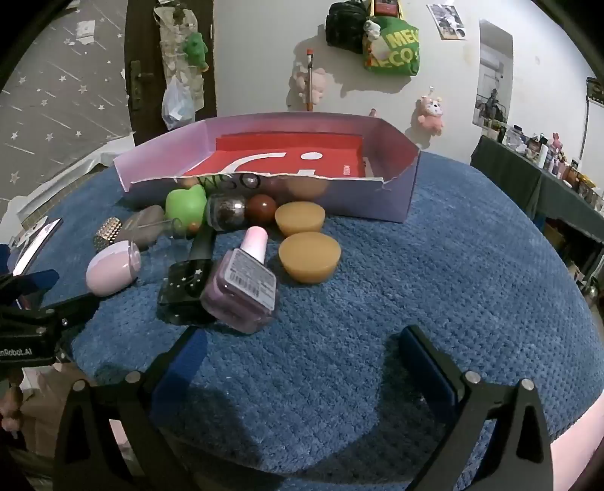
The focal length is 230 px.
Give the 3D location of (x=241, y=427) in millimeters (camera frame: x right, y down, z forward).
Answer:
(-26, 71, 79)

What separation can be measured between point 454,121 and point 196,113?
1645mm

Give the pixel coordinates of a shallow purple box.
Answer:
(400, 196)

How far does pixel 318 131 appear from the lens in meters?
0.34

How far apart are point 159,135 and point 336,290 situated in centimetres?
123.5

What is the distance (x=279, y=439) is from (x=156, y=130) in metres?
1.27

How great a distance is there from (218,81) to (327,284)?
1.73 meters

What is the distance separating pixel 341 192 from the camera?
0.18 metres

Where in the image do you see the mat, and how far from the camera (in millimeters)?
(453, 283), 138 millimeters

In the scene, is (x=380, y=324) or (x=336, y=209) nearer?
(x=380, y=324)

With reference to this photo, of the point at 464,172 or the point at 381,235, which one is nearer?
the point at 381,235

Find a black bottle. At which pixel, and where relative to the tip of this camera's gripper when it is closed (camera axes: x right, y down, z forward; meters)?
[185, 291], offset (-0.063, -0.021, -0.018)

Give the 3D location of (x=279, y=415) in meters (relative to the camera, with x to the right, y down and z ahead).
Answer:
(-0.010, 0.066, 0.084)

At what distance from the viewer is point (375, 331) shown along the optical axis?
115mm

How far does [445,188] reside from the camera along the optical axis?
0.878 ft

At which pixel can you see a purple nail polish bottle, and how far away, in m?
(244, 287), 0.100 m

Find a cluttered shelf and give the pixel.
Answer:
[547, 167]

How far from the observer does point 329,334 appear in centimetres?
11.5

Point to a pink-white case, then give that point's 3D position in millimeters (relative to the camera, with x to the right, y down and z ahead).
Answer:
(111, 268), at (-133, 4, 121)

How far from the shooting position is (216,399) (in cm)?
8.8

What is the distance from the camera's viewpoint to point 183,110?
865 millimetres

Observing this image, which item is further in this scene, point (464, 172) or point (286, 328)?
point (464, 172)

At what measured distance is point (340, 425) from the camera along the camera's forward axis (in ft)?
0.26
